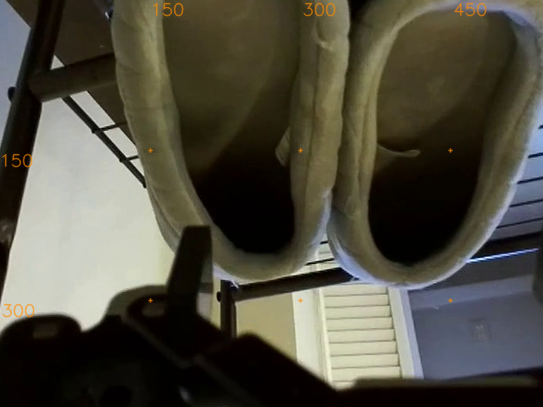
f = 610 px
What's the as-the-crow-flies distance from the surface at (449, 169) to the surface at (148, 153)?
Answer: 14.5 centimeters
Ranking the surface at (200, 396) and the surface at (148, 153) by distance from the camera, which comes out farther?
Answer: The surface at (148, 153)
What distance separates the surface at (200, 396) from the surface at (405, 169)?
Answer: 22.0 centimeters
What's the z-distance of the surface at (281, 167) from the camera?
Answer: 31.4 centimeters
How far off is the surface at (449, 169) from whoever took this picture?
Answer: 29.5 centimeters
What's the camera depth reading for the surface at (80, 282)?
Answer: 91.4 centimeters
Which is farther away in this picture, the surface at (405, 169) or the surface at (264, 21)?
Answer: The surface at (405, 169)
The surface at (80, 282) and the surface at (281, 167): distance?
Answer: 68.1 centimeters
